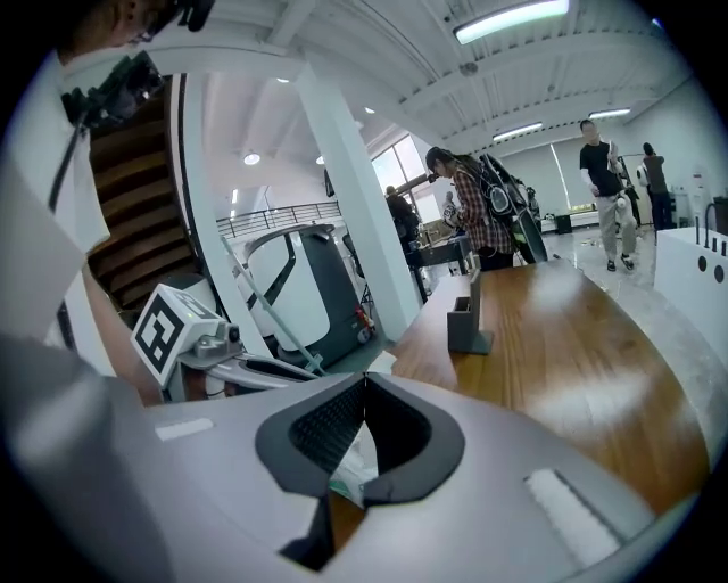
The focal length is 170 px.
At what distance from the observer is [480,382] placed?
247mm

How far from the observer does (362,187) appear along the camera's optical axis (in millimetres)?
939

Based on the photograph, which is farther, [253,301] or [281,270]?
[253,301]

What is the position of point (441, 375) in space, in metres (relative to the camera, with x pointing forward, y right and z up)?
(0.301, 0.149, -0.170)

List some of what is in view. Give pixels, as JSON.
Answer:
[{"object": "pack", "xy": [354, 458]}]

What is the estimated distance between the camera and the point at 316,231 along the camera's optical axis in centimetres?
119.8

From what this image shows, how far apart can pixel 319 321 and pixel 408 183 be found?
635.3 cm

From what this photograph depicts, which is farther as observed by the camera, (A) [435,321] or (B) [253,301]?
(B) [253,301]

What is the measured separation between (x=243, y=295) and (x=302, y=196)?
587.2 centimetres

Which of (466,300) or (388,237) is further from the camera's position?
(388,237)

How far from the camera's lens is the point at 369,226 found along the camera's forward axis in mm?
1007

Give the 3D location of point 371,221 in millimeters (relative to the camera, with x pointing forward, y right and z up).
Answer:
(984, 32, 400)

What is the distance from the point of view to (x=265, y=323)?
1.559 m

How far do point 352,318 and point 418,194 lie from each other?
598.1cm

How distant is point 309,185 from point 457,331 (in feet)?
25.125

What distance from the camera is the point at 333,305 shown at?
123.0 cm

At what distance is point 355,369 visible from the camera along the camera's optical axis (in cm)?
109.6

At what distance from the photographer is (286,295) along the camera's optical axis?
105.5 centimetres
